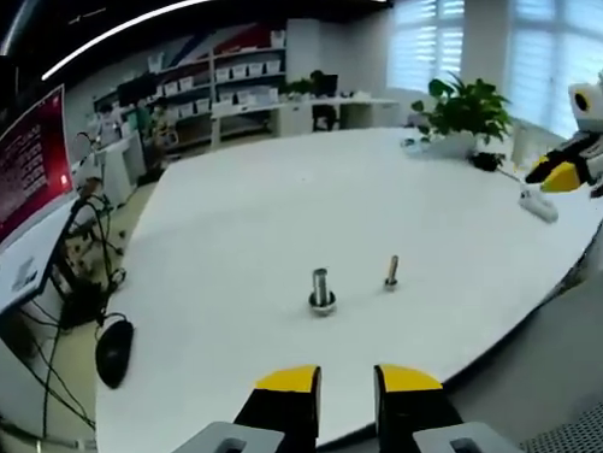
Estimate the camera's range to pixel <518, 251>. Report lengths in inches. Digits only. 15.3
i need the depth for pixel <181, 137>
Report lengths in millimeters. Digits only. 4541
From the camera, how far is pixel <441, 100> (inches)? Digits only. 33.9
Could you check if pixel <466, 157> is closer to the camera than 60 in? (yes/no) Yes
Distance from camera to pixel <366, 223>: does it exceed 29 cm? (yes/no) Yes
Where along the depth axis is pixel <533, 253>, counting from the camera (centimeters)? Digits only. 37.6
